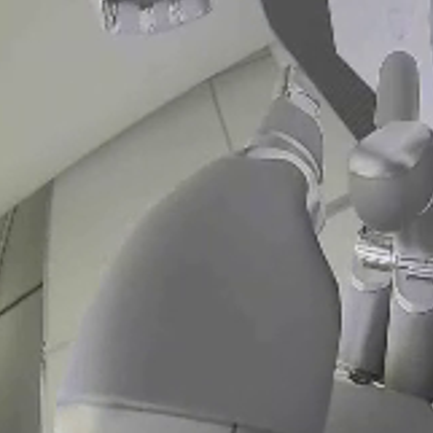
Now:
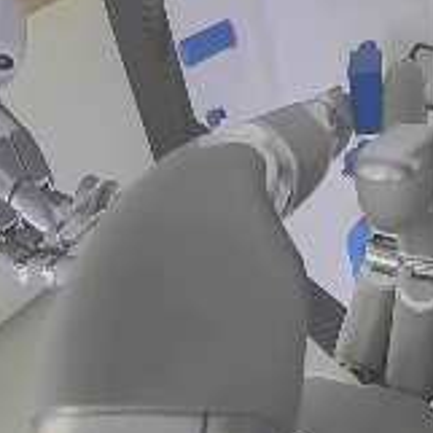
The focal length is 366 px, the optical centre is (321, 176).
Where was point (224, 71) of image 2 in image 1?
out of view
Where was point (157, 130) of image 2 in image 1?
out of view
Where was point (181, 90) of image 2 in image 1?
out of view
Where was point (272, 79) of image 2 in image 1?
out of view
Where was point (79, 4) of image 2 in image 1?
out of view
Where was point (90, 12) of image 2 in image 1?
out of view
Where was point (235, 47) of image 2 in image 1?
out of view
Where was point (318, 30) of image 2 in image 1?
out of view
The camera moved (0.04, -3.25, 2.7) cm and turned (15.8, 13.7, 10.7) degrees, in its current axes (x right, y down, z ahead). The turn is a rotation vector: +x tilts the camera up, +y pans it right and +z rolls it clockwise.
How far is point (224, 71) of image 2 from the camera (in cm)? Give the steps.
In image 1: out of view, so can't triangulate
Depth: about 26.2 cm
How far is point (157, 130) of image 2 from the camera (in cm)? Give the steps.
In image 1: out of view, so can't triangulate
Depth: about 55.8 cm
